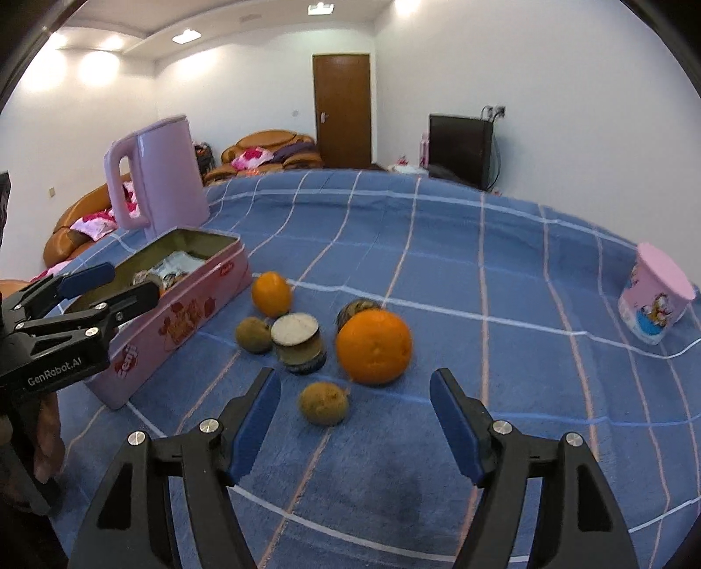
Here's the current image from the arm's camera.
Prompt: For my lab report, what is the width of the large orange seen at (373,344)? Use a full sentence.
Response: The breadth of the large orange seen at (373,344) is about 45 millimetres.

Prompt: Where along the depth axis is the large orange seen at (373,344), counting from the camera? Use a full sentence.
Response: The large orange seen at (373,344) has a depth from the camera of 150 millimetres.

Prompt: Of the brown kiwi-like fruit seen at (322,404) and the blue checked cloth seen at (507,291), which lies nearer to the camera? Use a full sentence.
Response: Checking the brown kiwi-like fruit seen at (322,404) against the blue checked cloth seen at (507,291), the one with less depth is the brown kiwi-like fruit.

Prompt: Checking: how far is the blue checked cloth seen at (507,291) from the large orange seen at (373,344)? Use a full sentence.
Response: The segment joining the blue checked cloth seen at (507,291) and the large orange seen at (373,344) has a length of 172 millimetres.

